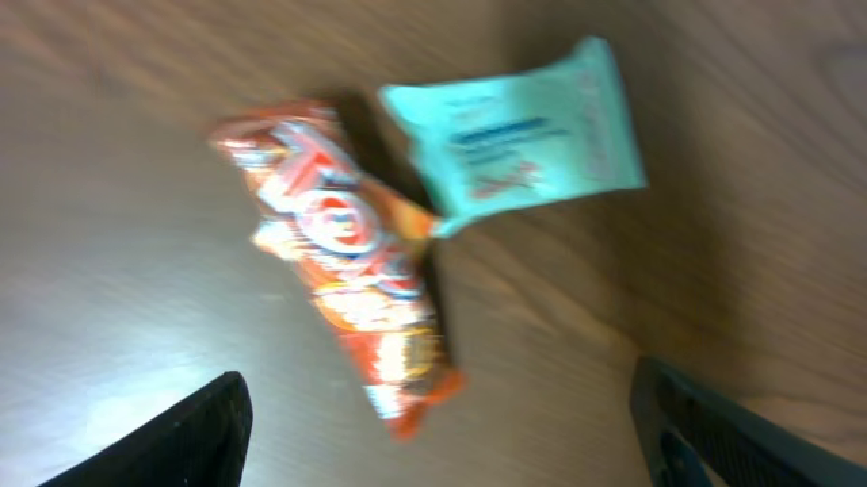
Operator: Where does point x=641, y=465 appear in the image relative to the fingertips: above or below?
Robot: below
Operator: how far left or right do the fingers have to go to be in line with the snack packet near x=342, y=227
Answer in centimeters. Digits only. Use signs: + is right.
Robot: -3.8
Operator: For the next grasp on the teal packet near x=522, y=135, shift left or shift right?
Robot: right
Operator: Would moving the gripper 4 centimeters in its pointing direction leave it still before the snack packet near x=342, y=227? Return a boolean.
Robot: true
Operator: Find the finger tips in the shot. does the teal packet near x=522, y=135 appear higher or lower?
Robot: higher
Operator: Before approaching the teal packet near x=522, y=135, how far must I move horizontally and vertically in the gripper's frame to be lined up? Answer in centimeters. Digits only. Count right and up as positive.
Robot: (4.6, 2.7)
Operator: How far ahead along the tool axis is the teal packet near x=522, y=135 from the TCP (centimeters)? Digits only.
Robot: 15.6
